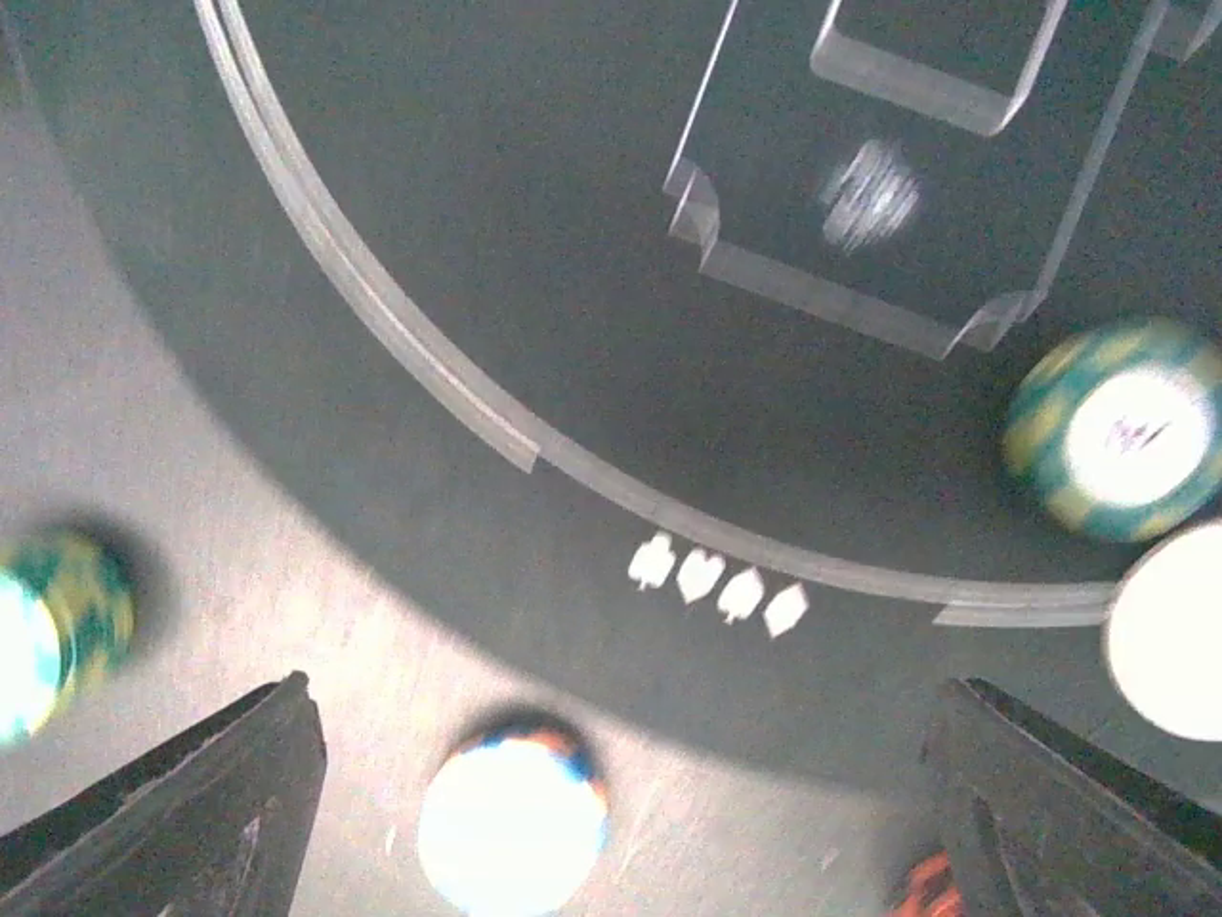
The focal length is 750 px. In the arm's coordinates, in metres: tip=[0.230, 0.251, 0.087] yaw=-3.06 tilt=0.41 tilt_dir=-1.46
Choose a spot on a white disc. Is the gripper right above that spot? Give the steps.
White disc: pixel (1165, 625)
Spot straight below the gripper: (627, 589)
Offset right in the picture ≈ 0.122 m
Offset up in the picture ≈ -0.009 m
Picture right, in the arm's axes = (cos(yaw), sin(yaw)) = (cos(-3.06), sin(-3.06)) = (-0.997, -0.082)
Picture up, in the arm's axes = (-sin(yaw), cos(yaw)) = (0.082, -0.997)
Move = offset right · picture right + offset up · picture up = 0.122 · (-0.997, -0.082) + (-0.009) · (0.082, -0.997) = (-0.122, -0.001) m
Target = tip + move = (0.230, 0.251) + (-0.122, -0.001) = (0.108, 0.250) m
Length of the move = √((-0.122)² + (-0.001)²) = 0.122 m
Lined up (within 0.02 m)? 0.122 ≥ 0.02, so no
